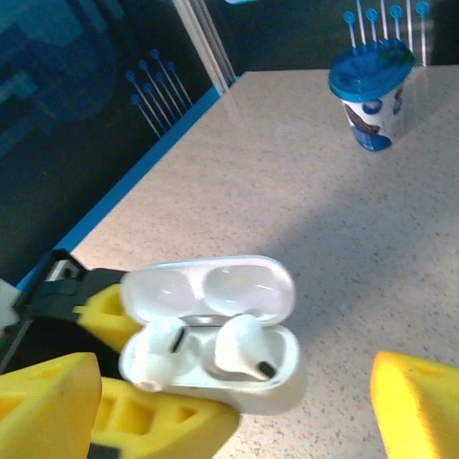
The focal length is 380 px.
(1) To drop the lid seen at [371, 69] out of the shot soonest, which way should the camera pan, right or left?
Solution: left
(2) Does `assert z(the earbud seen at [241, 346]) <= z(the lid)` pass, with z the distance along the camera's optical axis?
Solution: yes
(3) If you nudge a selection box from the lid to the earbud seen at [241, 346] on this image using arrow keys, do you press left or right?
Solution: left
(4) If the lid and the earbud seen at [241, 346] were lined up directly in front of the lens without changing how far each is from it, which would stay fully visible, the lid or the earbud seen at [241, 346]?
Solution: the earbud
